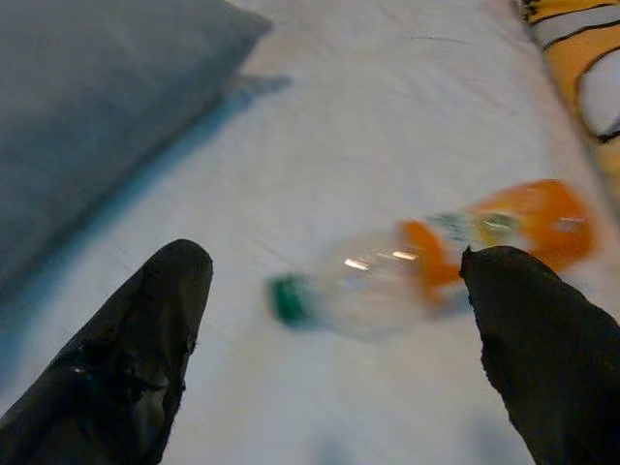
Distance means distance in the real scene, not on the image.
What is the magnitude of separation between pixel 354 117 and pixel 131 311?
35.8 centimetres

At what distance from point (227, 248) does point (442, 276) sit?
0.524ft

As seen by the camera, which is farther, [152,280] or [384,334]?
[384,334]

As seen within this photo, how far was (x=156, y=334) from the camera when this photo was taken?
70mm

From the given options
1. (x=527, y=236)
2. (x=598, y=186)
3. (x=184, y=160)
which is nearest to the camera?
(x=527, y=236)

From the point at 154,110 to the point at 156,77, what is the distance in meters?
0.027

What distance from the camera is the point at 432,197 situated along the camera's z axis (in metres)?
0.300

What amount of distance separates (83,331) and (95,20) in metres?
0.345

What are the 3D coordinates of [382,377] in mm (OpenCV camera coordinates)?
(40, 82, 217)

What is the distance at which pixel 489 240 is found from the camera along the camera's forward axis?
0.206 metres

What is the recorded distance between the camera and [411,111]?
38.9 cm

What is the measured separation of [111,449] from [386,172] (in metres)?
0.296

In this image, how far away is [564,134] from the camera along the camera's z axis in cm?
32.8

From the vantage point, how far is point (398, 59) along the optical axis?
469mm

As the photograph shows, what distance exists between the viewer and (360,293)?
25.1 cm

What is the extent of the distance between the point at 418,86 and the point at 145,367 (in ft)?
1.381

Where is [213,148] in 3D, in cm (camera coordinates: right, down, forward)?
(-9.7, -8.0, 39.1)

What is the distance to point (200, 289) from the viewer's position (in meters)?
0.094

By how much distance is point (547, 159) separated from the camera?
1.020ft

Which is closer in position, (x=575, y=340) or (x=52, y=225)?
(x=575, y=340)

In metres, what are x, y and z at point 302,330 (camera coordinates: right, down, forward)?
(-0.005, 0.062, 0.241)

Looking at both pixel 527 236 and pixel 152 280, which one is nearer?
pixel 152 280

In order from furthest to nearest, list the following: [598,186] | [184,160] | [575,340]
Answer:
[184,160]
[598,186]
[575,340]
